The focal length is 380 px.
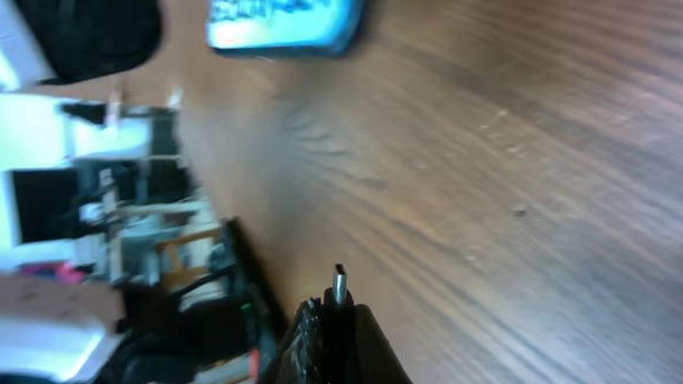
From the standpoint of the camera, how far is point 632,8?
141 millimetres

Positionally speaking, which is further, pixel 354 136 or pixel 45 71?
pixel 354 136

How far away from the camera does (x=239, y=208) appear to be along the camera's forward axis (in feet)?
1.624

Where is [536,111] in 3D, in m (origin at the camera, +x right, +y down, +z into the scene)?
(0.091, -0.038, 0.174)

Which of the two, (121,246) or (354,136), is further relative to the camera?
(121,246)

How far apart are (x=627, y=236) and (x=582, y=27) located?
8.9cm

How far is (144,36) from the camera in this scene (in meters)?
0.202

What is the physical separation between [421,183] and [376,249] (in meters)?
0.067

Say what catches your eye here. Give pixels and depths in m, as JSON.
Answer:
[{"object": "tabletop", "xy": [536, 186], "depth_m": 0.176}, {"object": "dark screen-like rectangle", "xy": [42, 204], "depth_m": 2.435}]

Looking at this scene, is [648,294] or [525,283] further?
[525,283]

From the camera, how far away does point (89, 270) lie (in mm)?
2543

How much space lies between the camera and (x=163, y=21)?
207mm

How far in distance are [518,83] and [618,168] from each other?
0.194 ft

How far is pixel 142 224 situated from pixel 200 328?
8.651 ft

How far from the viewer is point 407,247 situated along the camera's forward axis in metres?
0.248

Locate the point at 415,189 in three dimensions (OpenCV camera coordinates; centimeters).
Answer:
(4.7, -0.2, 23.9)

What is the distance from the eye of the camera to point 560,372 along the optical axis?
0.173 metres

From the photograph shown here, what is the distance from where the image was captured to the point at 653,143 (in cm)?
13.9
